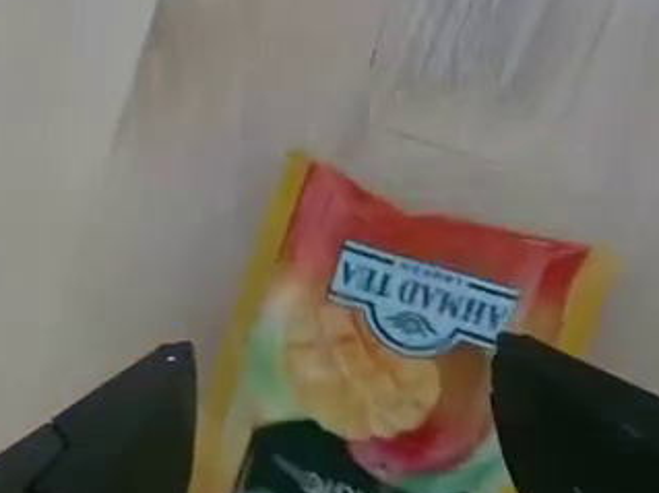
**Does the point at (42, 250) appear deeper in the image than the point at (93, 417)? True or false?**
True.

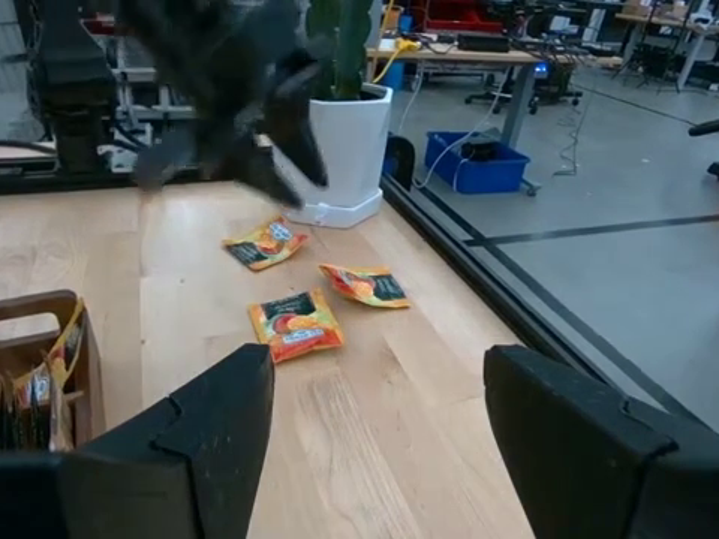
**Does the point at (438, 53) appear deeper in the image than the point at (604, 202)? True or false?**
False.

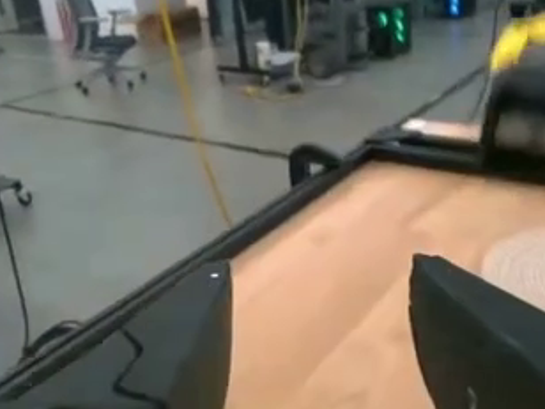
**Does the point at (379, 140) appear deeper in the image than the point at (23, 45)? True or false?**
False.

